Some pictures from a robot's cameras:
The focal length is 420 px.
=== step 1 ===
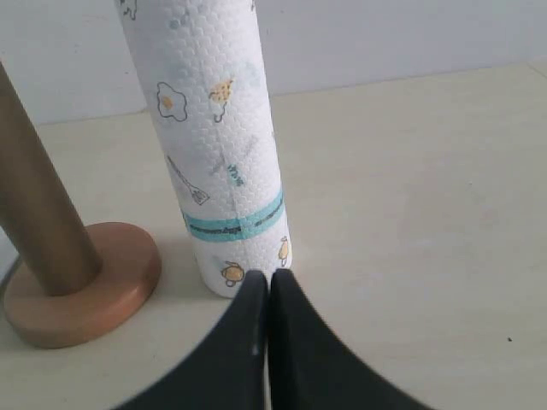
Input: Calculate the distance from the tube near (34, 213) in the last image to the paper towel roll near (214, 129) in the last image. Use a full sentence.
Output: The tube near (34, 213) in the last image and the paper towel roll near (214, 129) in the last image sit about 15.6 cm from each other.
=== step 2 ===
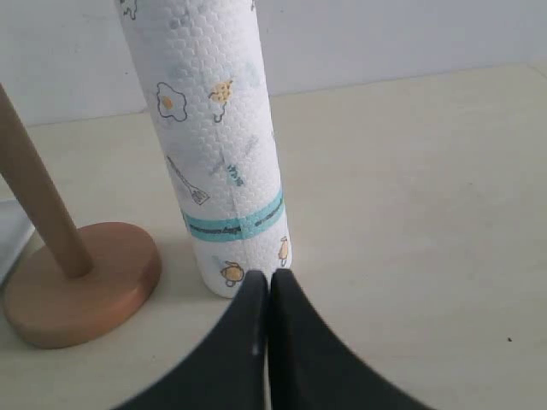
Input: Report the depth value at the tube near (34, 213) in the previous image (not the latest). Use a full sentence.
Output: The estimated depth of the tube near (34, 213) in the previous image (not the latest) from the camera is 31.1 cm.
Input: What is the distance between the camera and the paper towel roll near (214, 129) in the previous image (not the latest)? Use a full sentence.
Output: The distance from the camera to the paper towel roll near (214, 129) in the previous image (not the latest) is 26.3 cm.
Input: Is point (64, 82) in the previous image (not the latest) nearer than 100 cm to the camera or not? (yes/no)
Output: yes
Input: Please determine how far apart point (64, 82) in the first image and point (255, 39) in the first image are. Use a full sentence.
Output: From point (64, 82) in the first image to point (255, 39) in the first image it is 53.1 cm.
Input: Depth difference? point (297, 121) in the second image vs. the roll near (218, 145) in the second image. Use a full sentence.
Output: Point (297, 121) in the second image is farther from the camera than the roll near (218, 145) in the second image by 33.3 cm.
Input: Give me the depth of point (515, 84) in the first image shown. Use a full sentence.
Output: Along the camera's viewing axis, point (515, 84) in the first image shown is 59.9 cm out.
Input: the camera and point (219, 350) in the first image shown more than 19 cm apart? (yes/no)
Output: no
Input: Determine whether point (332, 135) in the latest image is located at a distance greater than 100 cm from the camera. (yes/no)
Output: no
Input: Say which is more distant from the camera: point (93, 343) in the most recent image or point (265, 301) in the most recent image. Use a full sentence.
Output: For point (93, 343) in the most recent image versus point (265, 301) in the most recent image, the deeper object is point (93, 343) in the most recent image.
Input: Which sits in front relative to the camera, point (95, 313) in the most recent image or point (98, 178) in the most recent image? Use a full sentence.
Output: The nearer to the camera, of point (95, 313) in the most recent image and point (98, 178) in the most recent image, is point (95, 313) in the most recent image.
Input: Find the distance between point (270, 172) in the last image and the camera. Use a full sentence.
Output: Point (270, 172) in the last image appears at a camera distance of 30.3 cm.
